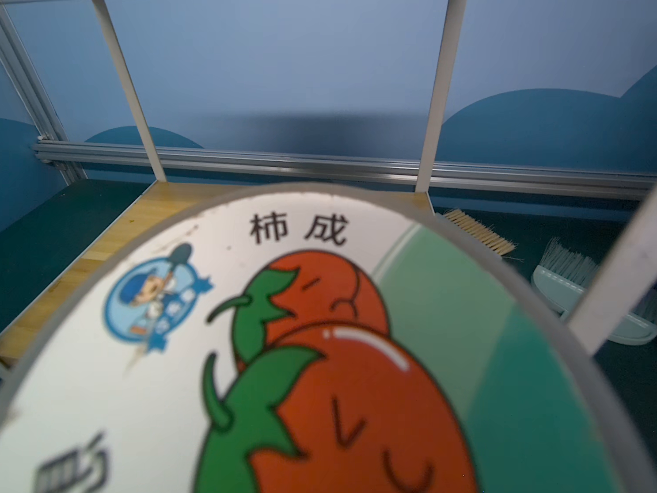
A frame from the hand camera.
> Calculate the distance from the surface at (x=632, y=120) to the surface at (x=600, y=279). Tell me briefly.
About 53 centimetres.
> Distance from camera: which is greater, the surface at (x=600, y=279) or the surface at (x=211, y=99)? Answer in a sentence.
That's the surface at (x=211, y=99).
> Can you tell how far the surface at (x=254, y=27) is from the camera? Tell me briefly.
43 centimetres or so.
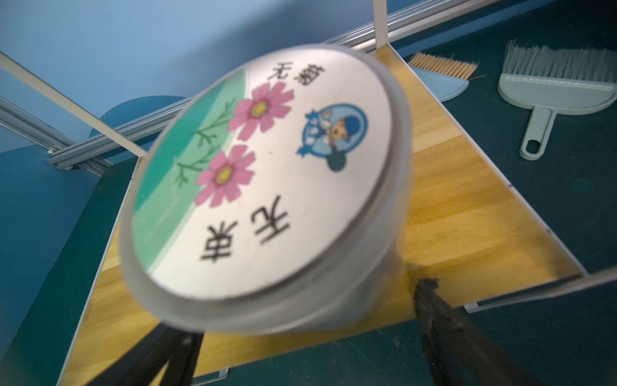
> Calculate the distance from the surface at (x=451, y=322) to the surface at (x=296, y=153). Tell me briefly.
About 8 centimetres.
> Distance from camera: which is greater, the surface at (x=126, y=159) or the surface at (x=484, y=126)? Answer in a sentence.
That's the surface at (x=126, y=159).
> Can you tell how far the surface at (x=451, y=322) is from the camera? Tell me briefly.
8 centimetres or so.
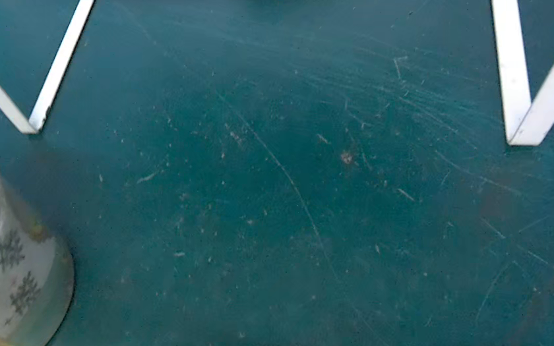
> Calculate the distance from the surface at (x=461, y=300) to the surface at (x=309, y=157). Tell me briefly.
About 10 centimetres.
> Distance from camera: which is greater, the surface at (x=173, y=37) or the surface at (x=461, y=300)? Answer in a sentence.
That's the surface at (x=173, y=37).
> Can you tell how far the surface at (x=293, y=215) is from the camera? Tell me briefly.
24 centimetres or so.
